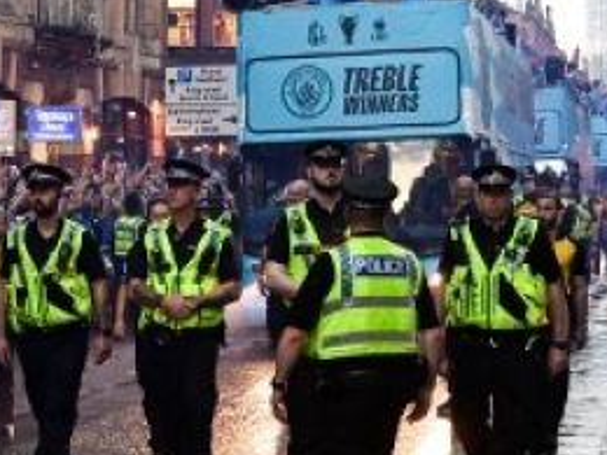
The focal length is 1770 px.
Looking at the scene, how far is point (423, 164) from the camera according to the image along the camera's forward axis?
62.0 feet

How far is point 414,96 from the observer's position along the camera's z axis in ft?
60.8

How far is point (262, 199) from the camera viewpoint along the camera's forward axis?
20228 millimetres

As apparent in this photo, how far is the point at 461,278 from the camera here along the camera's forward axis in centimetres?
1014

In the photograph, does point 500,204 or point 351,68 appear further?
point 351,68

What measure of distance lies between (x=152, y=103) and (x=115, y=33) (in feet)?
11.3

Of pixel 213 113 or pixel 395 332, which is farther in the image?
pixel 213 113

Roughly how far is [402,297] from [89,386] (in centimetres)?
959

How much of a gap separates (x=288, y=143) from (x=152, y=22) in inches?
842

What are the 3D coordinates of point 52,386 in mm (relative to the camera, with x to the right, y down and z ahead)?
(-1430, 904, 10069)

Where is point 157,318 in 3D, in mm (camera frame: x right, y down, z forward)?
(-864, 539, 10475)

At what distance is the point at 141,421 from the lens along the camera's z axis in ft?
47.0

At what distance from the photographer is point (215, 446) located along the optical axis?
1283 centimetres

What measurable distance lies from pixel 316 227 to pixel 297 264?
286mm

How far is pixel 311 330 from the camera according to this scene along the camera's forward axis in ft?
26.3

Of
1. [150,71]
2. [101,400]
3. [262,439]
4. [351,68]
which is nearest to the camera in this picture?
[262,439]

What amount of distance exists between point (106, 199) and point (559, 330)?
1513cm

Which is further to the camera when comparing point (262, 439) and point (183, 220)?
point (262, 439)

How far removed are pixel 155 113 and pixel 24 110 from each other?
948 centimetres

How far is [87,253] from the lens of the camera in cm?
1040

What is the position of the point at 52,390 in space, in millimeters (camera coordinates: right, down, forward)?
(-1429, 930, 10061)

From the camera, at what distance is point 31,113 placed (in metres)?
29.3

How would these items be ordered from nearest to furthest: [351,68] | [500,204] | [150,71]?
[500,204] → [351,68] → [150,71]
